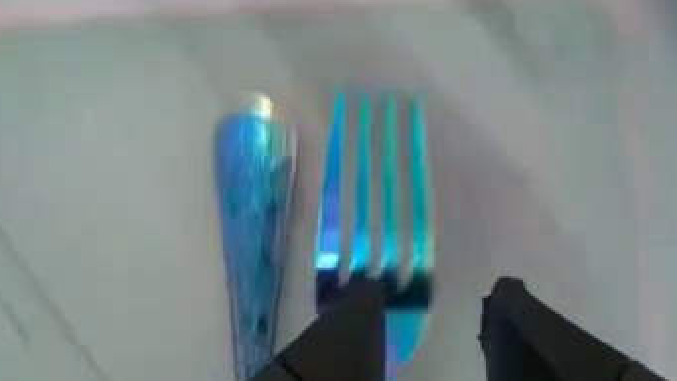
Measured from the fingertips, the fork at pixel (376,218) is 4 cm away.
